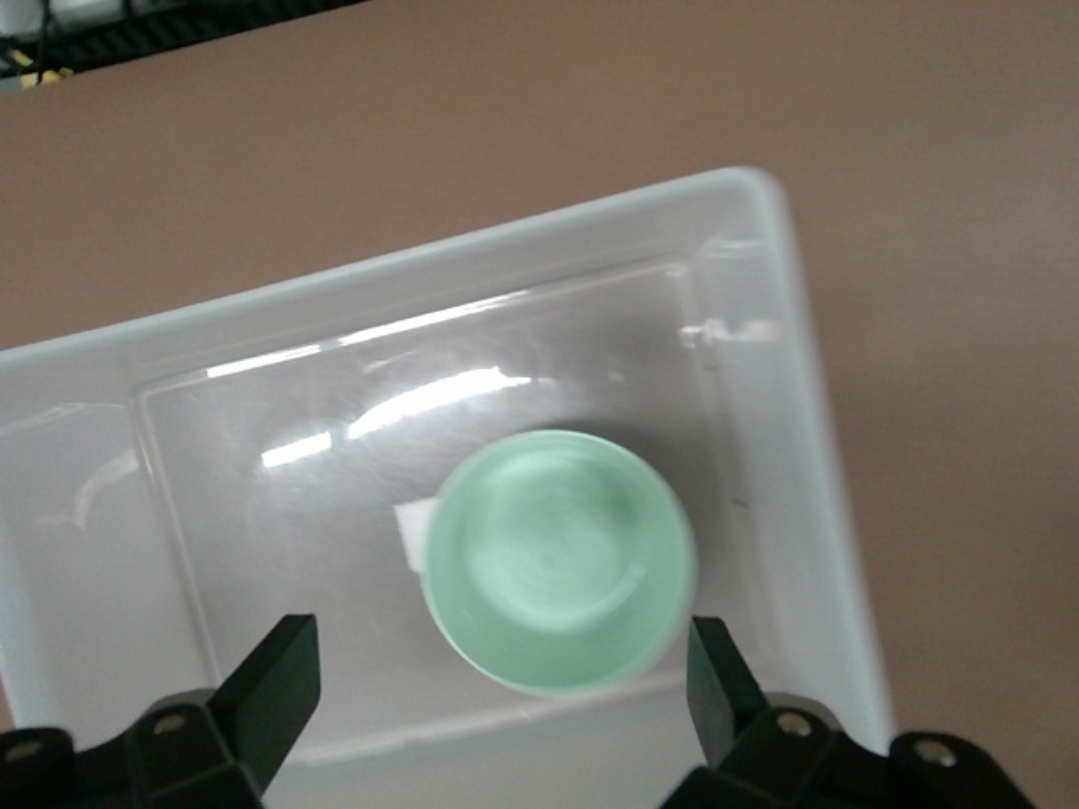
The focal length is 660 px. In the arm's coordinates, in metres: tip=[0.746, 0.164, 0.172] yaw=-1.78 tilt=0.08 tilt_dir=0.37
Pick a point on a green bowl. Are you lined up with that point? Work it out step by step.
Green bowl: pixel (558, 562)
Spot straight below the gripper: (541, 524)
Gap right in the image ≈ 0.008 m
Gap up in the image ≈ -0.021 m
Image right, in the arm's axes = (cos(yaw), sin(yaw)) = (cos(-1.78), sin(-1.78)) = (-0.208, -0.978)
Image up, in the arm's axes = (-sin(yaw), cos(yaw)) = (0.978, -0.208)
Move = gap right × image right + gap up × image up = 0.008 × (-0.208, -0.978) + (-0.021) × (0.978, -0.208) = (-0.022, -0.003) m
New position = tip + move = (0.746, 0.164) + (-0.022, -0.003) = (0.724, 0.161) m
Distance to move = √((-0.022)² + (-0.003)²) = 0.022 m
Lined up (within 0.02 m)? 0.022 ≥ 0.02, so no
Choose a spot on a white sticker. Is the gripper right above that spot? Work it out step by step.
White sticker: pixel (410, 533)
Spot straight below the gripper: (541, 524)
Gap right in the image ≈ -0.069 m
Gap up in the image ≈ -0.004 m
Image right, in the arm's axes = (cos(yaw), sin(yaw)) = (cos(-1.78), sin(-1.78)) = (-0.208, -0.978)
Image up, in the arm's axes = (-sin(yaw), cos(yaw)) = (0.978, -0.208)
Move = gap right × image right + gap up × image up = -0.069 × (-0.208, -0.978) + (-0.004) × (0.978, -0.208) = (0.010, 0.068) m
New position = tip + move = (0.746, 0.164) + (0.010, 0.068) = (0.756, 0.232) m
Distance to move = √(0.010² + 0.068²) = 0.069 m
Lined up (within 0.02 m)? 0.069 ≥ 0.02, so no
